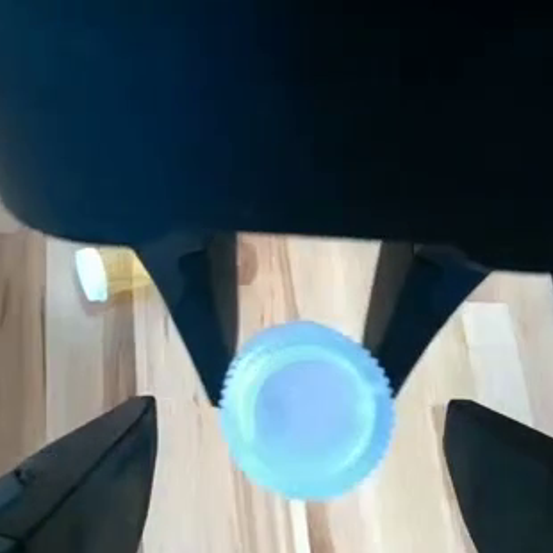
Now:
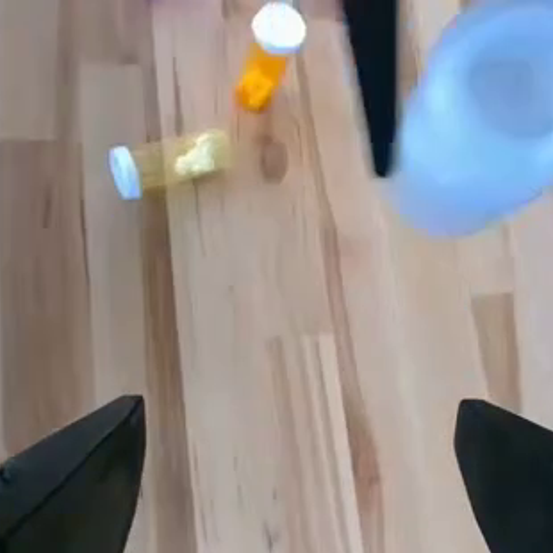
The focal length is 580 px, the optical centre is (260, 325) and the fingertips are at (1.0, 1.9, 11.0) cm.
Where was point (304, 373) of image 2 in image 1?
[272, 519]
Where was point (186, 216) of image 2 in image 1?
[153, 317]
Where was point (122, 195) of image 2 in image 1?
[87, 297]
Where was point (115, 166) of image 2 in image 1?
[81, 269]
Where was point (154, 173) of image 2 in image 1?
[122, 278]
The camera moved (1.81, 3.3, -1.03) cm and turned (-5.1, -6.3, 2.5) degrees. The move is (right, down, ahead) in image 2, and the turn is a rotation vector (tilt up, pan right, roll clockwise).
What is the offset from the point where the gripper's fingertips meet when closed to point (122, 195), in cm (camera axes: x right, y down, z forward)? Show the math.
Match in image 1: (87, 297)
Lens distortion: small
With the camera's turn undone = (87, 297) rotated by (5.1, 6.3, -2.5) degrees = (151, 252)
Disparity in y = 252 - 195 = 57 px
Pixels from centre = 252 - 325 = -73 px
Depth = (focal length * move down - pixels from centre * move ahead) / disparity = (580 * 3.3 - (-73) * (-1.03)) / 57 = (1914 - 75.19) / 57 = 1838.81 / 57 = 32.3 cm
Right of the camera = (x - centre x) * depth / focal length = (122 - 260) * 32.3 / 580 = -7.7 cm
Down from the camera = (y - centre y) * depth / focal length = (195 - 325) * 32.3 / 580 = -7.2 cm
Offset = (right, down, depth) - fingertips = (-7.7, -7.2, 32.3) - (1.0, 1.9, 11.0) = (-8.7, -9.1, 21.3) cm
Between the fingers? no
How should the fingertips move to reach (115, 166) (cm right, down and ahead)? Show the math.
Match in image 1: (81, 269)
Lens distortion: small
With the camera's turn undone = (81, 269) rotated by (5.1, 6.3, -2.5) degrees = (144, 225)
Disparity in y = 225 - 166 = 59 px
Pixels from centre = 225 - 325 = -100 px
Depth = (focal length * move down - pixels from centre * move ahead) / disparity = (580 * 3.3 - (-100) * (-1.03)) / 59 = (1914 - 103) / 59 = 1811 / 59 = 30.7 cm
Right of the camera = (x - centre x) * depth / focal length = (115 - 260) * 30.7 / 580 = -7.7 cm
Down from the camera = (y - centre y) * depth / focal length = (166 - 325) * 30.7 / 580 = -8.4 cm
Offset = (right, down, depth) - fingertips = (-7.7, -8.4, 30.7) - (1.0, 1.9, 11.0) = (-8.7, -10.3, 19.7) cm
Between the fingers? no
